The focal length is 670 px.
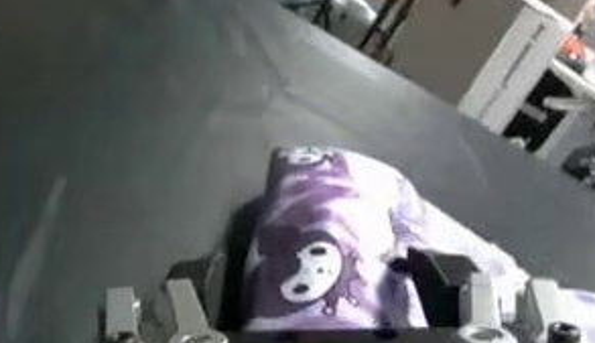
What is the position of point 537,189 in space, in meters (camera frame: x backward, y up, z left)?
(-0.526, -0.014, -0.188)

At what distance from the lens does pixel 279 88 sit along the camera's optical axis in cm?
41.7

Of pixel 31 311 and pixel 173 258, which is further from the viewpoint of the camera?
pixel 173 258

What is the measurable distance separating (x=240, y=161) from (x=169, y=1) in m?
0.173

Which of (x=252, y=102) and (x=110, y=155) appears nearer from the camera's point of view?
(x=110, y=155)

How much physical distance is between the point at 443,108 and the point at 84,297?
0.425 m

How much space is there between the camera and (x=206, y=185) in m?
0.285

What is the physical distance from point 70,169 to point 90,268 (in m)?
0.049

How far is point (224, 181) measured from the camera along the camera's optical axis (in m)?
0.296

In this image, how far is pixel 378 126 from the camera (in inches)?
17.75

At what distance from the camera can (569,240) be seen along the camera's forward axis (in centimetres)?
46.7

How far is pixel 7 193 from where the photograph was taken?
0.221 metres

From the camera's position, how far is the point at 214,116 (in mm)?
340

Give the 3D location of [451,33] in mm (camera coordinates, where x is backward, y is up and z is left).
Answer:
(-1612, 338, -378)

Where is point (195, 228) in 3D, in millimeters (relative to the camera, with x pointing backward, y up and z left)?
(-258, -21, 39)

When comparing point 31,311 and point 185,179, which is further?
point 185,179

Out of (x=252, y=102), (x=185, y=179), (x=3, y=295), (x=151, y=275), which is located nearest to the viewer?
(x=3, y=295)

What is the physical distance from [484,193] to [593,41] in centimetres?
126.7

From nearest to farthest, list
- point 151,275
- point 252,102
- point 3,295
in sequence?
1. point 3,295
2. point 151,275
3. point 252,102

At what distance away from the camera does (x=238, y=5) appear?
510 millimetres

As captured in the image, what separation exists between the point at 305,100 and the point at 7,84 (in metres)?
0.198

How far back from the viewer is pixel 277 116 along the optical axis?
38.1 centimetres
